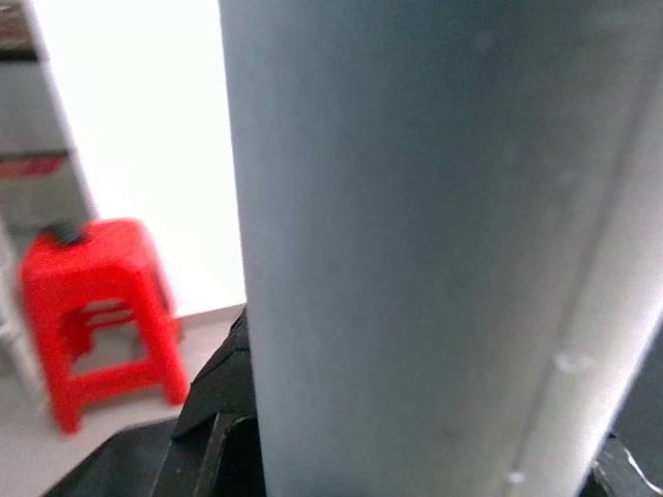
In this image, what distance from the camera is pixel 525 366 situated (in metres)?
0.047

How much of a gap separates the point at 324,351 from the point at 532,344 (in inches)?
0.93

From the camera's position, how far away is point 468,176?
40 mm

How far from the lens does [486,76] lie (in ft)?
0.122

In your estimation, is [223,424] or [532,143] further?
[223,424]

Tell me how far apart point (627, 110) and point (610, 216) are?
1.0 cm

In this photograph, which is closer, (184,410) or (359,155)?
(359,155)

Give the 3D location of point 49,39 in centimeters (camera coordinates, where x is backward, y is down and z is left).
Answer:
(-88.1, -43.1, 59.3)

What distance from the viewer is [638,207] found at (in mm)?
42

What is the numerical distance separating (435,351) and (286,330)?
0.018m

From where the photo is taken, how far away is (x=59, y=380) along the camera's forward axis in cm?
96.6

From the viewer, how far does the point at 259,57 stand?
0.139 feet

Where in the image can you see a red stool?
[94,310]

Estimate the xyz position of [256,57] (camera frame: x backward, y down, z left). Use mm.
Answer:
(-43, -19, 8)

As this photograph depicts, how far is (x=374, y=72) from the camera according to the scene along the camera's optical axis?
39 millimetres

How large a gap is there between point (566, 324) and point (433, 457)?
0.024m

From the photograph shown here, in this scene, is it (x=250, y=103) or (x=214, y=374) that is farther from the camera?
(x=214, y=374)

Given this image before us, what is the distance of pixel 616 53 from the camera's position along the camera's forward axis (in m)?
0.037
